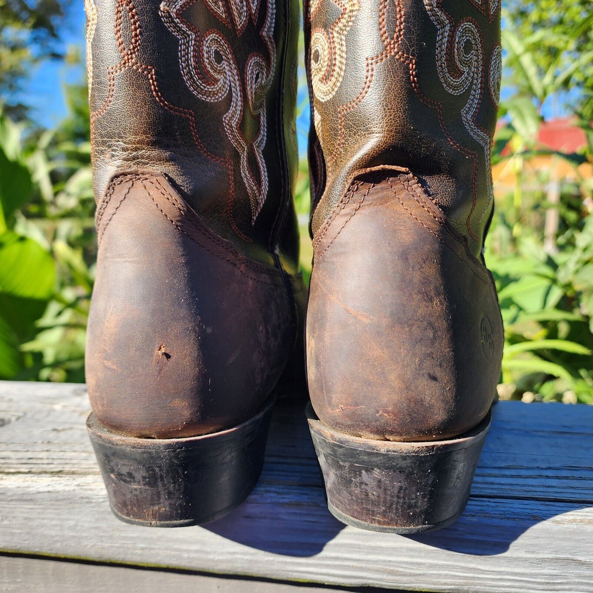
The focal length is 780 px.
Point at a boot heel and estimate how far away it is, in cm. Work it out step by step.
Location: (181, 471)
Edge pixels: (104, 480), (262, 462)
Apparent size = sqrt((262 - 104)^2 + (480 - 462)^2) = 159 px
Physical size: about 6.2 cm
Depth = focal length * physical size / apparent size = 780 * 6.2 / 159 = 30.4 cm
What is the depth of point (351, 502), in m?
0.303
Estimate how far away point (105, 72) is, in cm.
30.6
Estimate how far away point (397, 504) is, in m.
0.296
